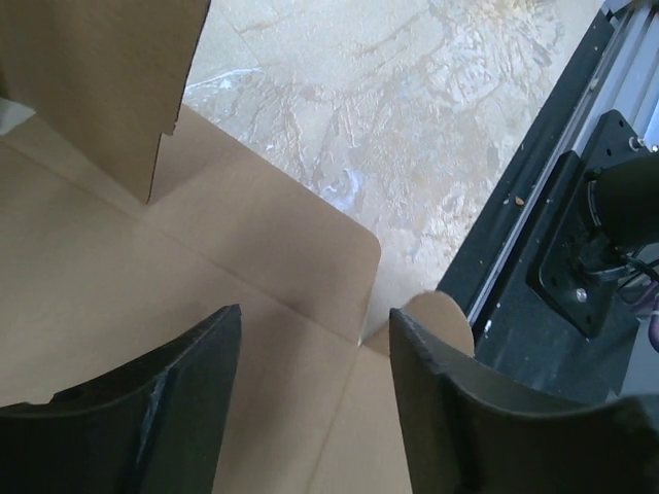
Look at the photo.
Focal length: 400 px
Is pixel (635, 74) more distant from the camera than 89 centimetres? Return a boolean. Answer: False
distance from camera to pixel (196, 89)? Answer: 20 centimetres.
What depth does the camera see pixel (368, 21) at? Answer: 25 centimetres.
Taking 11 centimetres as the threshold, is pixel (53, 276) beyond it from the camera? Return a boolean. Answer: True
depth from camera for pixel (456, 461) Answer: 7 centimetres.
